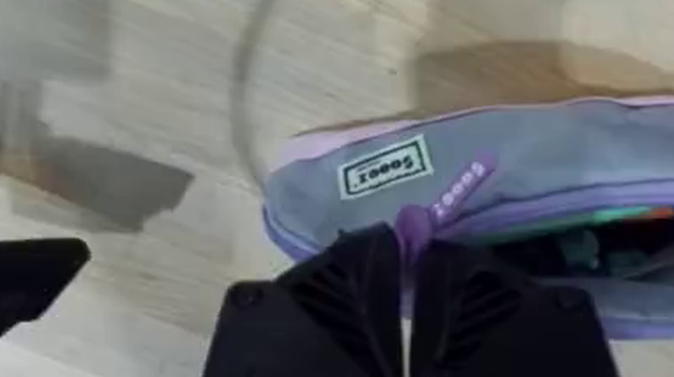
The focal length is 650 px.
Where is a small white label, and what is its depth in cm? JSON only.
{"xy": [399, 164], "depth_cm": 22.9}
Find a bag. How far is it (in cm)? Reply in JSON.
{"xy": [627, 194], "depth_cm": 20.4}
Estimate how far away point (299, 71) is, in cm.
30.6
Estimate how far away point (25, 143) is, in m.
0.317
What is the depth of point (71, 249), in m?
0.229
